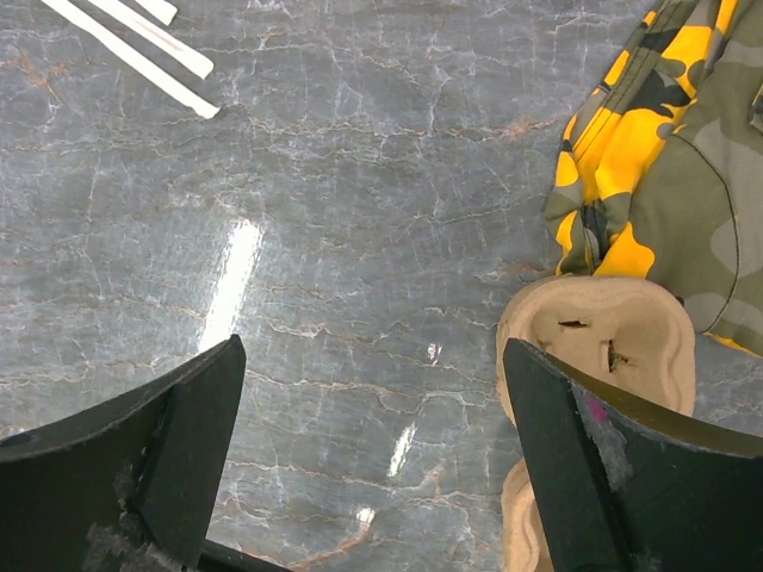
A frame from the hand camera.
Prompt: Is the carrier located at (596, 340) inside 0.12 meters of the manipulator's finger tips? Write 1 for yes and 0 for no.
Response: 0

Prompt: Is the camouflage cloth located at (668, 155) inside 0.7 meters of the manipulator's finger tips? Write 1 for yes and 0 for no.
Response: 1

